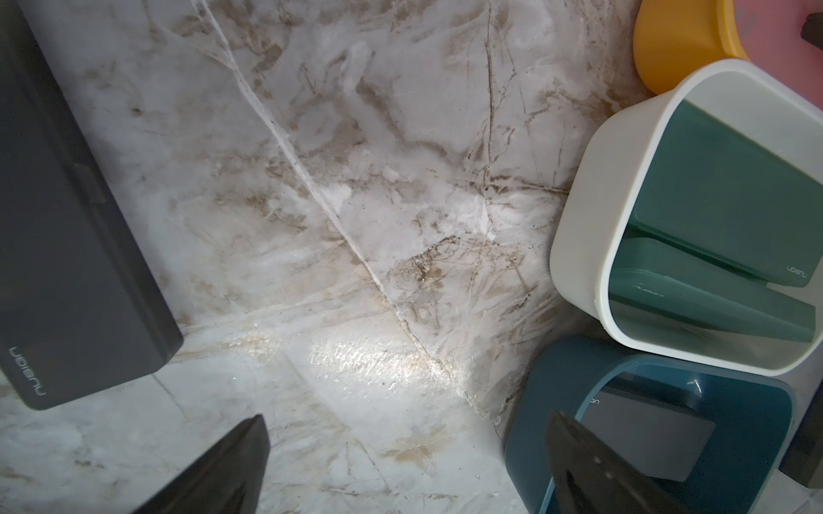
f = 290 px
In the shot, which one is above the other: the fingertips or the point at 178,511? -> The fingertips.
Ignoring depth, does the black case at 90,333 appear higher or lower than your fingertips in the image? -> Higher.
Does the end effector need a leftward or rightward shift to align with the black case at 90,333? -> Left.
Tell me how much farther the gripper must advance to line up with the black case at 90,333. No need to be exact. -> About 6 cm.
